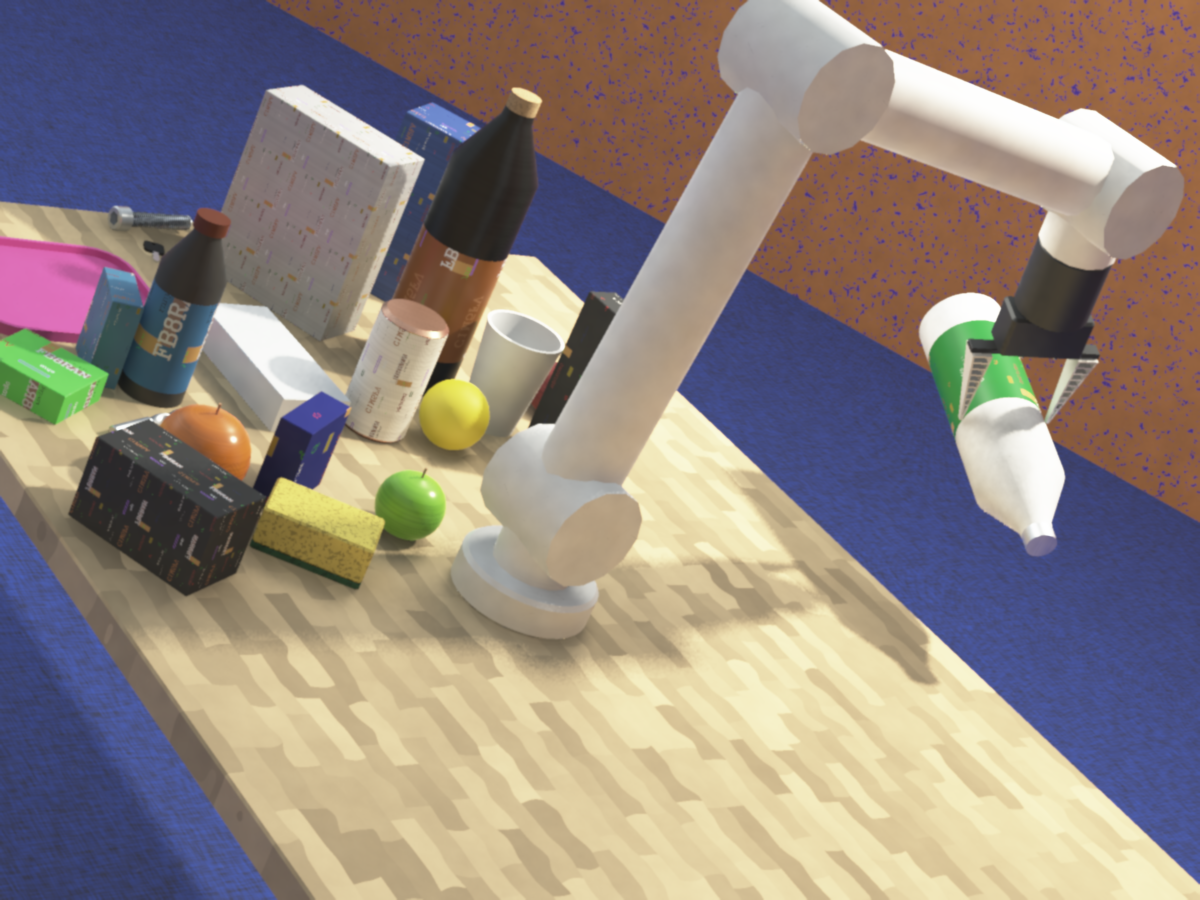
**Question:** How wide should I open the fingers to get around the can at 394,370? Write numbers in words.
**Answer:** Six centimetres

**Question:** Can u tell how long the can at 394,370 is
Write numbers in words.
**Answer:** Thirteen centimetres

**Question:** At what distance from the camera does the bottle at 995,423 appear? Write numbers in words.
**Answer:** Two hundred twenty-three centimetres

